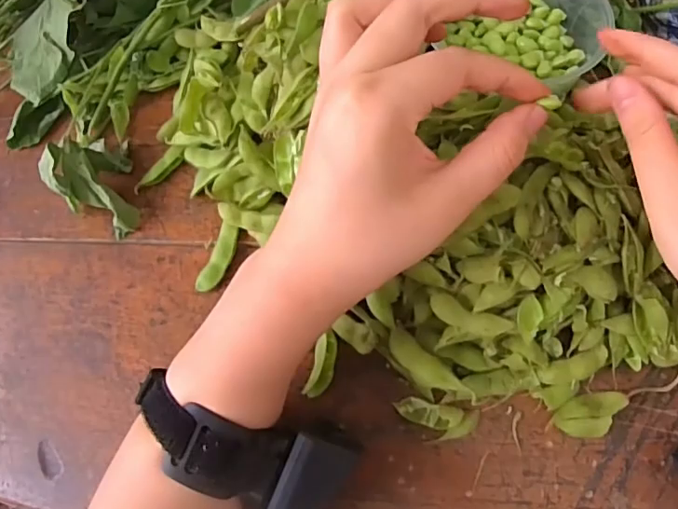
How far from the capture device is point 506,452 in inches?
10.99

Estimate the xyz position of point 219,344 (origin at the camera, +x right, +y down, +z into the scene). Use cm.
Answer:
(-5.2, 3.7, 23.8)

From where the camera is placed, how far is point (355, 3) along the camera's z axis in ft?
0.731

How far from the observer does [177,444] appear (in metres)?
0.230

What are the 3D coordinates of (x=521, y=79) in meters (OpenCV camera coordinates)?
(0.072, -0.073, 0.219)

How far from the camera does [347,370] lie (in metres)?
0.307

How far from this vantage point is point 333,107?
210 mm

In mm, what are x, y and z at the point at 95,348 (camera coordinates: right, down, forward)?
(-157, 56, 338)

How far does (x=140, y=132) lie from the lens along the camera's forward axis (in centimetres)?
39.5

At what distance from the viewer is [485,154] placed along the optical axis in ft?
0.714

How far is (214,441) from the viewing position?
0.230 m

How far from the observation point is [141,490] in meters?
0.230
